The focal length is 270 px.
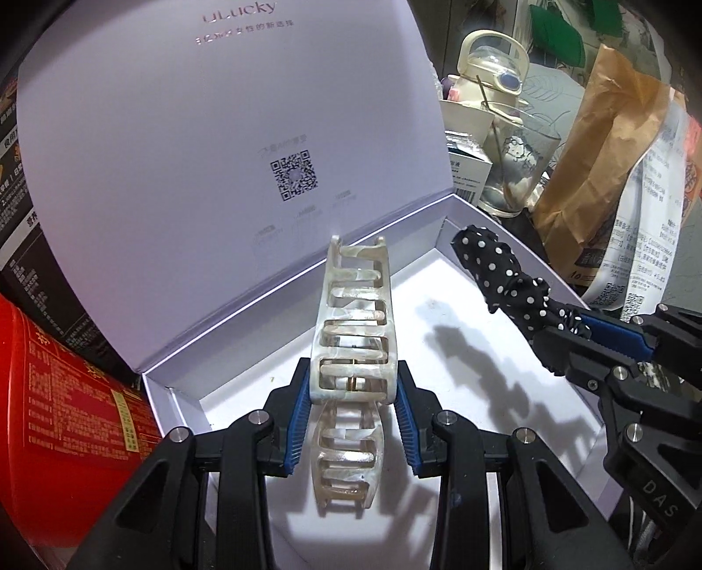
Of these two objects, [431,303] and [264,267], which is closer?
[264,267]

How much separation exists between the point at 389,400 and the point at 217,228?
97mm

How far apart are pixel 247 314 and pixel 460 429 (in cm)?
10.2

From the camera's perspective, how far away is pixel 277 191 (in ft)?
0.349

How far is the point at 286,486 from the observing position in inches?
4.68

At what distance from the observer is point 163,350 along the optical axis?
101 mm

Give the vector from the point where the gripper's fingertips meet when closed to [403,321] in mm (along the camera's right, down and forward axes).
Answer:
(36, -19, 46)

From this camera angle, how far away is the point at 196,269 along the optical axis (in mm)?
99

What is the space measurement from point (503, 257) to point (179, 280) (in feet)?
0.467

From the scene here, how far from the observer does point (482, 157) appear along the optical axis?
0.613 ft

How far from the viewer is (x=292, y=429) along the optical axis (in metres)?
0.074

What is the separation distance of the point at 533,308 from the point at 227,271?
136 millimetres

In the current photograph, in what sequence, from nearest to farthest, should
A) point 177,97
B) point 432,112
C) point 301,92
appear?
point 177,97, point 301,92, point 432,112

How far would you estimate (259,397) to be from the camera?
0.146m

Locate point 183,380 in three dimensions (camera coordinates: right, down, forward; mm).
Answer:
(-88, 45, 118)

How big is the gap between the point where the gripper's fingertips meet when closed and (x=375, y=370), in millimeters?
33

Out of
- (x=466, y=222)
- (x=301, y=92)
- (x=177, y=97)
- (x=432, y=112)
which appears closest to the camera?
(x=177, y=97)

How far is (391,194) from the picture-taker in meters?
0.141

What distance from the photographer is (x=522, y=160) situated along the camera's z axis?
0.217m

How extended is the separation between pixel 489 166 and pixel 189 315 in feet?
0.778

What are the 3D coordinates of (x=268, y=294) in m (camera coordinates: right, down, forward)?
(-0.038, -0.001, 0.123)

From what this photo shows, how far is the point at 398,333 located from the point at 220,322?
109 mm

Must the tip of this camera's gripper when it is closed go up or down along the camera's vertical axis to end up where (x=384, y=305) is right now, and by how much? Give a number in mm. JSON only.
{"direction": "up", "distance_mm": 31}

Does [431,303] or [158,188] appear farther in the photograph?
[431,303]

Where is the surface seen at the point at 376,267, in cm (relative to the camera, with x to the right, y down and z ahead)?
(1.2, -1.3, 12.0)

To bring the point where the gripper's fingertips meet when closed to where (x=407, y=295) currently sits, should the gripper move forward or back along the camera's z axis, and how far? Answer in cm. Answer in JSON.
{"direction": "forward", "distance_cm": 5.7}
